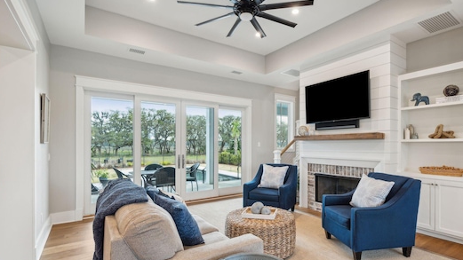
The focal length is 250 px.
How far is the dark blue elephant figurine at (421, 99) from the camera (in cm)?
364.2
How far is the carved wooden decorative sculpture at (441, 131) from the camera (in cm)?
340.6
